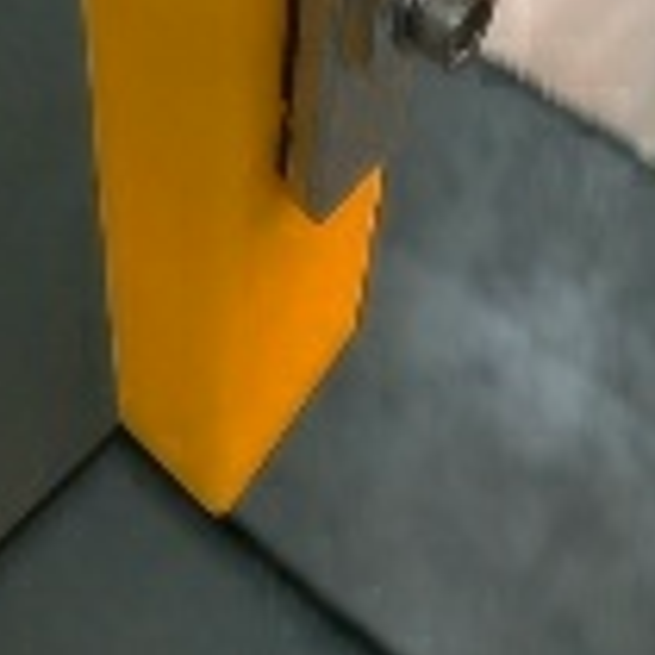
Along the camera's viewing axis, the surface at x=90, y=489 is 41 cm out.
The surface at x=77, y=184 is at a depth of 42 cm.
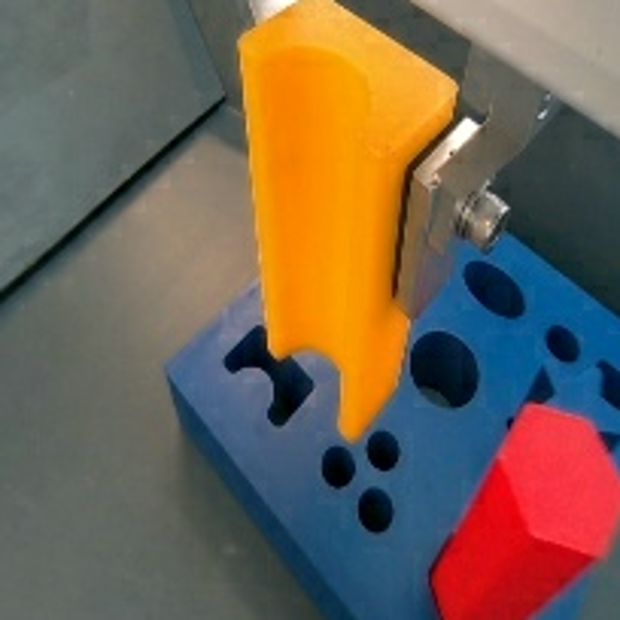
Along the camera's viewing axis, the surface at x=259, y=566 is 28 cm out.
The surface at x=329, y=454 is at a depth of 27 cm.
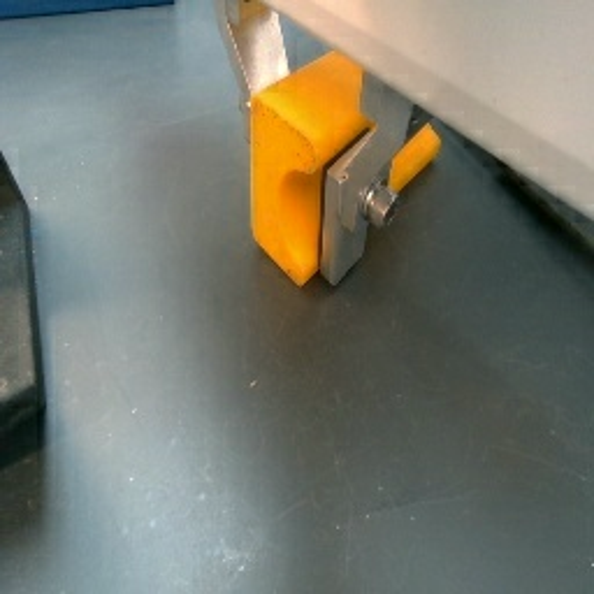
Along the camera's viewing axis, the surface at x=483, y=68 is 7 cm out.
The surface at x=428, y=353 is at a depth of 13 cm.
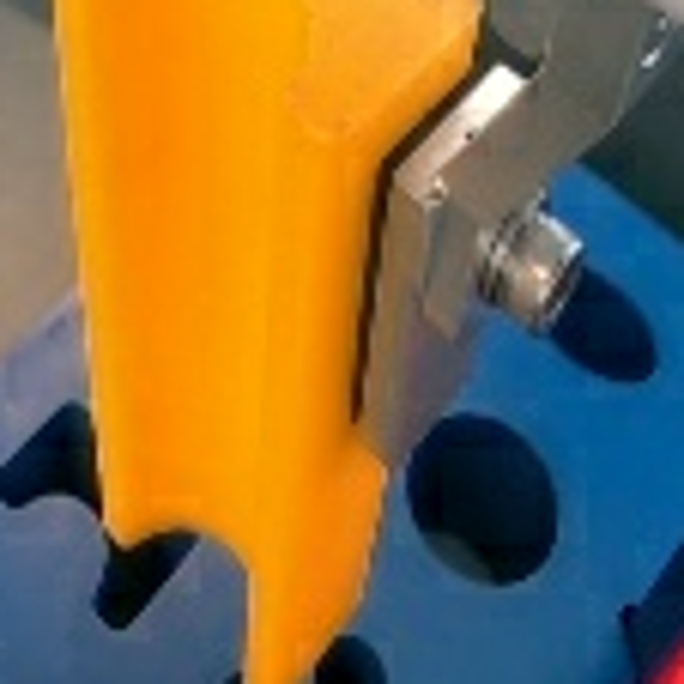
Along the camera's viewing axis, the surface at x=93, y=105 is 13 cm out.
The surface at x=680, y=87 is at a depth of 36 cm.
